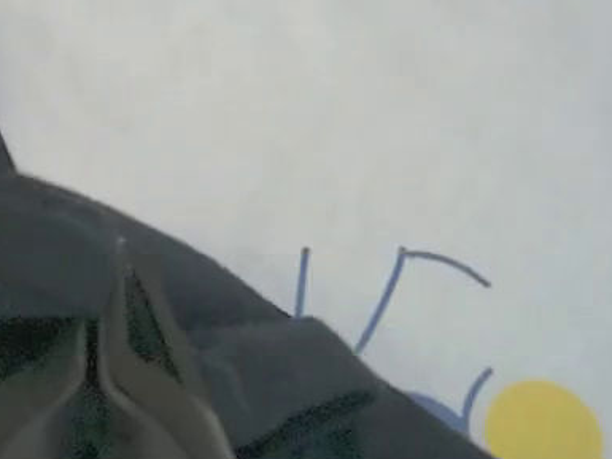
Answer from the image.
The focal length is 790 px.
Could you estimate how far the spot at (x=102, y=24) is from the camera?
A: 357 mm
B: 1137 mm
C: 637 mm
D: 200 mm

D

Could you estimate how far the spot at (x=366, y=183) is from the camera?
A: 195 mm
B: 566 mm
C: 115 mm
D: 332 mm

A

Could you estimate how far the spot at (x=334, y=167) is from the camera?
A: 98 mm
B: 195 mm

B

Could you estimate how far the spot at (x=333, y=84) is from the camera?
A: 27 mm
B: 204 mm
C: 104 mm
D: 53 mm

B

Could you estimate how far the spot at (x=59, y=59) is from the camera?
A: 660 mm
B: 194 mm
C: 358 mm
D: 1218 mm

B

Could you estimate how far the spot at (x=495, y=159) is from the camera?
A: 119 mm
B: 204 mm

B

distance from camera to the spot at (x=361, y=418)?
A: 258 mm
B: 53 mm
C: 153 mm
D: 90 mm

C

